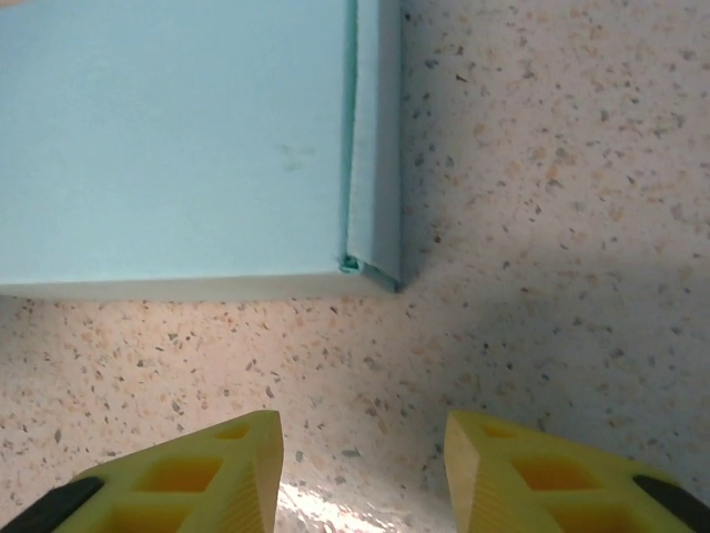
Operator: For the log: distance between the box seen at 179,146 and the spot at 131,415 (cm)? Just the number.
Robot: 10.6
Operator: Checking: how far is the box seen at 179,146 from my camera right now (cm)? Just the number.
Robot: 12.0
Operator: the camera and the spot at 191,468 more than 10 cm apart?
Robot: Nope.
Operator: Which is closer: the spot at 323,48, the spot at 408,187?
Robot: spot at 323,48
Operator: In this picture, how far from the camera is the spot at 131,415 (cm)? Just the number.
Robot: 16.3
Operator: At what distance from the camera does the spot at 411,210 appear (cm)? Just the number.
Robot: 14.1
